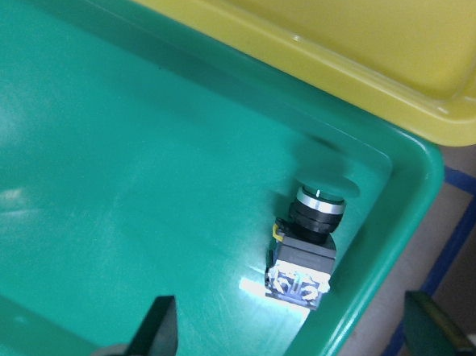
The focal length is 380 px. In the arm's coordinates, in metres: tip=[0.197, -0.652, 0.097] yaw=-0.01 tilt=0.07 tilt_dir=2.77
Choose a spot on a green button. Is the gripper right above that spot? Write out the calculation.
Green button: pixel (311, 243)
Going straight down, the gripper lands at: (287, 259)
Offset right in the picture ≈ 0.014 m
Offset up in the picture ≈ 0.009 m
Picture right, in the arm's axes = (cos(yaw), sin(yaw)) = (cos(-0.01), sin(-0.01)) = (1.000, -0.010)
Picture up, in the arm's axes = (-sin(yaw), cos(yaw)) = (0.010, 1.000)
Move = offset right × picture right + offset up × picture up = 0.014 × (1.000, -0.010) + 0.009 × (0.010, 1.000) = (0.014, 0.009) m
Goal = tip + move = (0.197, -0.652) + (0.014, 0.009) = (0.211, -0.643) m
Distance to move = √(0.014² + 0.009²) = 0.017 m
Lined up (within 0.02 m)? 0.017 < 0.02, so yes
